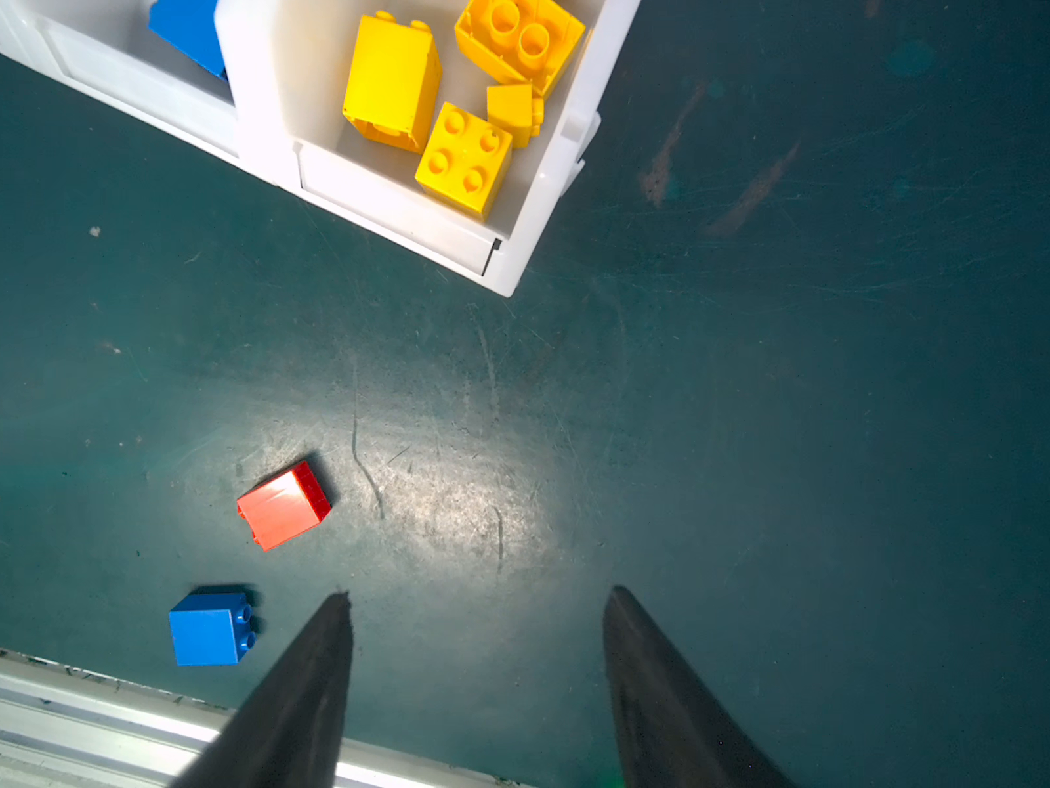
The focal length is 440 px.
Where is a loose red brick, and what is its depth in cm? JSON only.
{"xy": [283, 507], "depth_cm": 24.3}
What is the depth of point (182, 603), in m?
0.261
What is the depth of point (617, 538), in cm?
24.6
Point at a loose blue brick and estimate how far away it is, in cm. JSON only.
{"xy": [207, 628], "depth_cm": 25.3}
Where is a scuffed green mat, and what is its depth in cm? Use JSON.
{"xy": [791, 408], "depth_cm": 23.1}
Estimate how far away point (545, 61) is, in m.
0.200
